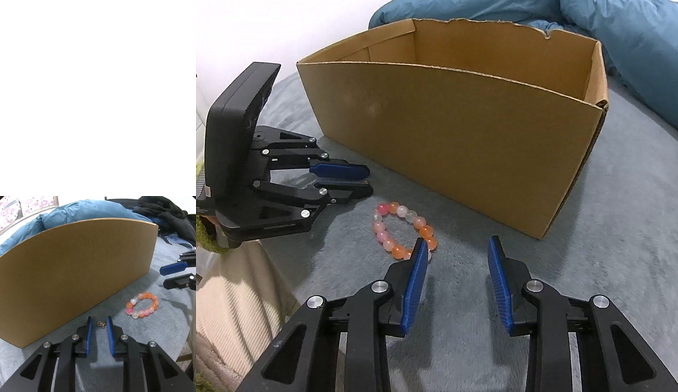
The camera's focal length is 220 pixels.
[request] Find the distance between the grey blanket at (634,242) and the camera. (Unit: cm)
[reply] 13
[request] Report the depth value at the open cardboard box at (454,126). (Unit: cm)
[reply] 11
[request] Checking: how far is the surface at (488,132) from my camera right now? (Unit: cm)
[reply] 10
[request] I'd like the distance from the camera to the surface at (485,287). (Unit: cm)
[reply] 13
